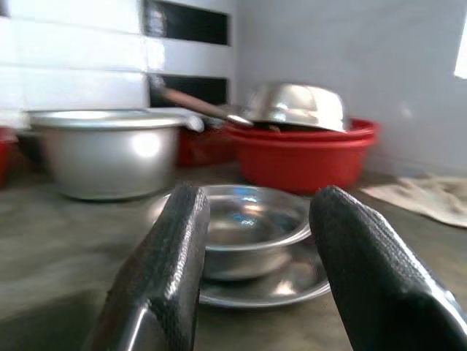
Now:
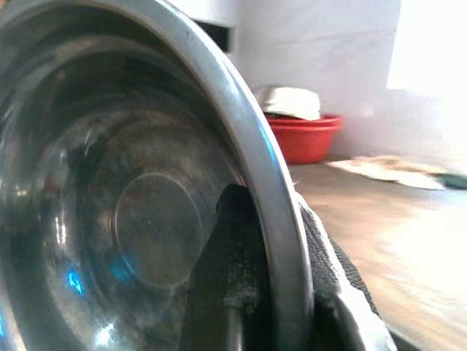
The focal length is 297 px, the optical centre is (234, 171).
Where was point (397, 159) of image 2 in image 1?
out of view
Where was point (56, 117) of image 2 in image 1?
out of view
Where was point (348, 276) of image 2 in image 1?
on the gripper
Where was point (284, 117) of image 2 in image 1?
[295, 128]
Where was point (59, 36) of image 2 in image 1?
out of view
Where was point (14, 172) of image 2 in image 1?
out of view
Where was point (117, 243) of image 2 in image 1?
out of view
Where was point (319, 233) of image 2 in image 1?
out of view
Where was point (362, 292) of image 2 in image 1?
on the gripper
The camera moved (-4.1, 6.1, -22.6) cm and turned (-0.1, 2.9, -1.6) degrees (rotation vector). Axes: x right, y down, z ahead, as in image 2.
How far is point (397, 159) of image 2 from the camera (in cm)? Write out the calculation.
Match in image 1: out of view, so can't triangulate
Depth: about 74.0 cm
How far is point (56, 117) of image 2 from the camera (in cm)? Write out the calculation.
Match in image 1: out of view, so can't triangulate
Depth: about 12.4 cm
